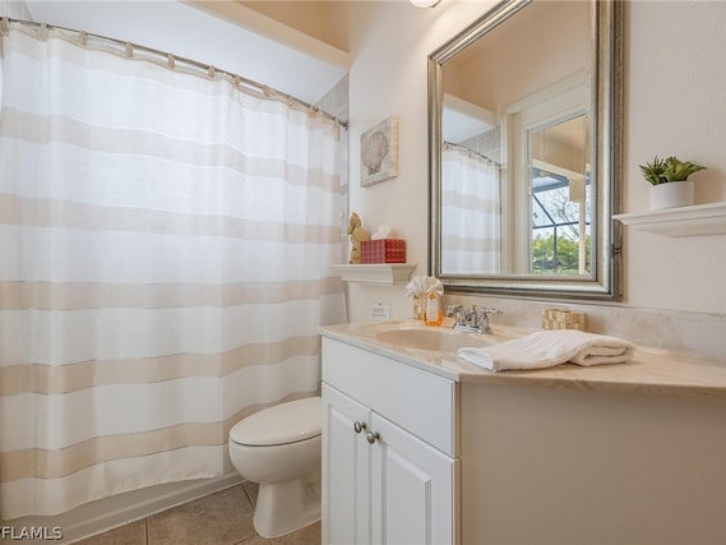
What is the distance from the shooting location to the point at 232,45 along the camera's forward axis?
5.92 feet

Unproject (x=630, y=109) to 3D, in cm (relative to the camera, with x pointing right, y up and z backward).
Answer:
(69, 42, -84)

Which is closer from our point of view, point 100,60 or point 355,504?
point 355,504

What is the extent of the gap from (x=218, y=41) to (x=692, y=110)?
1982 millimetres

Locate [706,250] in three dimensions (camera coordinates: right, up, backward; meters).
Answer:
(0.77, 0.05, -0.73)

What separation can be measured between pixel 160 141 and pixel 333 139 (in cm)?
91

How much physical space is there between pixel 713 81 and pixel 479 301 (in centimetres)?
82

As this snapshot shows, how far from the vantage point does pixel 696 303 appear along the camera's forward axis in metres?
0.74

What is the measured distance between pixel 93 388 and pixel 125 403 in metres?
0.14

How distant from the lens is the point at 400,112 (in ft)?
5.30

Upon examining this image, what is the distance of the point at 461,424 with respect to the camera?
0.71m

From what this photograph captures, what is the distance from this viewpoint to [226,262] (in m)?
1.69

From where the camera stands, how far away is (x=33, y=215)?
1359 mm

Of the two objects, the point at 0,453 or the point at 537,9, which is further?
the point at 0,453

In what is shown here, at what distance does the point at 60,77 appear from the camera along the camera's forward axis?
139cm

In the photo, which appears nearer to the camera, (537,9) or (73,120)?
(537,9)

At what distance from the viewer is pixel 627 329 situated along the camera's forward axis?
844 millimetres

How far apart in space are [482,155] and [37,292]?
1764 millimetres

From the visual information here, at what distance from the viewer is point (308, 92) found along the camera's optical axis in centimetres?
227

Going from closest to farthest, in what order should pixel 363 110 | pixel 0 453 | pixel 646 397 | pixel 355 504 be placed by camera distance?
pixel 646 397, pixel 355 504, pixel 0 453, pixel 363 110

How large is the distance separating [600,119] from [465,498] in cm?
100

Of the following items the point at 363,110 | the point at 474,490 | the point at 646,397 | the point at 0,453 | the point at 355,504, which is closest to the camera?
the point at 646,397

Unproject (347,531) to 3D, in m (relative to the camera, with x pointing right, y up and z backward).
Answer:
(-0.04, -0.81, -1.07)
